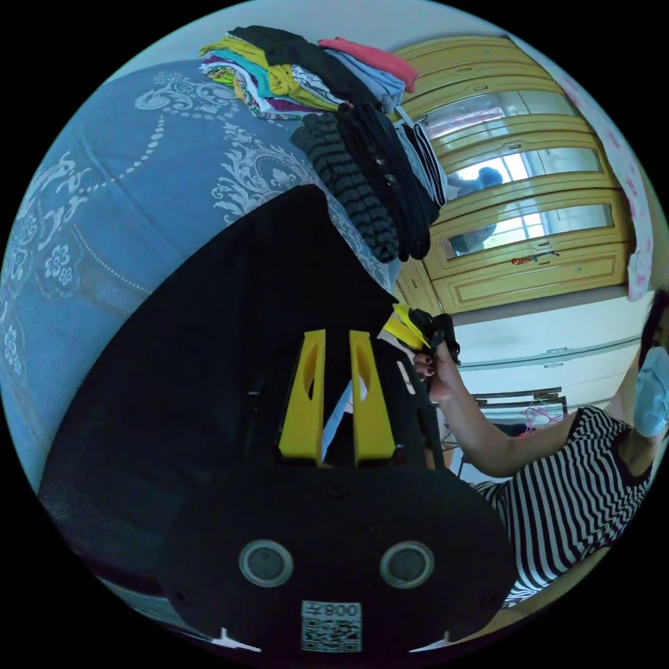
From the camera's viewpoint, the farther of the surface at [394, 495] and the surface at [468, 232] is the surface at [468, 232].
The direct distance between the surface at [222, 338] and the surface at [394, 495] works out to 221mm.
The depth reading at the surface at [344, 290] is 365mm.
